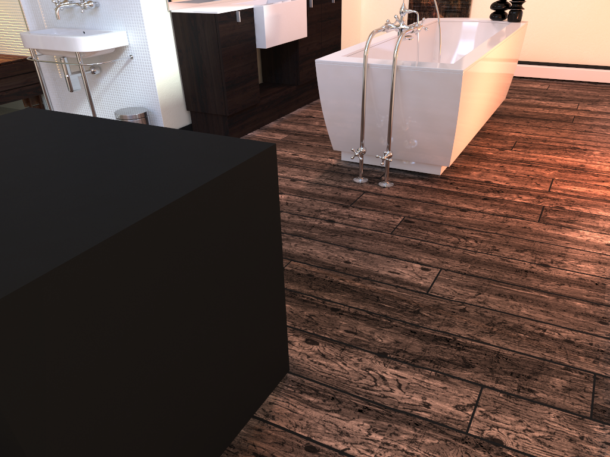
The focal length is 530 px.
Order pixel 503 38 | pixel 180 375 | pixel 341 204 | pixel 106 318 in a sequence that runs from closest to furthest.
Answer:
pixel 106 318 → pixel 180 375 → pixel 341 204 → pixel 503 38

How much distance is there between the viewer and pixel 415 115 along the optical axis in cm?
283

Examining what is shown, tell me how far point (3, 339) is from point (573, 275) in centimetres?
209

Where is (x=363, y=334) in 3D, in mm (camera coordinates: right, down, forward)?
(205, 301, 1866)

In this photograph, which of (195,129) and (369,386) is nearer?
(369,386)

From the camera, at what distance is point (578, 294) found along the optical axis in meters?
2.05

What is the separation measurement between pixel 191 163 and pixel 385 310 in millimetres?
1080

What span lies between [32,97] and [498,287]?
350 cm

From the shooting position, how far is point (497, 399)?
159 cm

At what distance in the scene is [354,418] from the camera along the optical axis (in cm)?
155

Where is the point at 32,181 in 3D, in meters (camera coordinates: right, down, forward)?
(-0.56, -0.14, 1.08)

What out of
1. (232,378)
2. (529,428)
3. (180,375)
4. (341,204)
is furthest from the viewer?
(341,204)

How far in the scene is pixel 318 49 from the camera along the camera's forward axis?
4.57m

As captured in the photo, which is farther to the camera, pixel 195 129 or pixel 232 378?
pixel 195 129

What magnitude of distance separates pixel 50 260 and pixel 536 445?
1320mm

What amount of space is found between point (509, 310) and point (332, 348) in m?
0.70

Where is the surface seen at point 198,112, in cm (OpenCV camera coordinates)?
(-76, -98, 376)

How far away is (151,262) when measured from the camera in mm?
968

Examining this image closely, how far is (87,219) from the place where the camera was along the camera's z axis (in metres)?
0.92

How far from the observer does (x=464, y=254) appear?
233 cm

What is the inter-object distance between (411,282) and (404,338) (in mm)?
358

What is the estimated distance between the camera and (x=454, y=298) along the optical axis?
2042mm

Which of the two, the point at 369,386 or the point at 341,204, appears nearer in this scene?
the point at 369,386
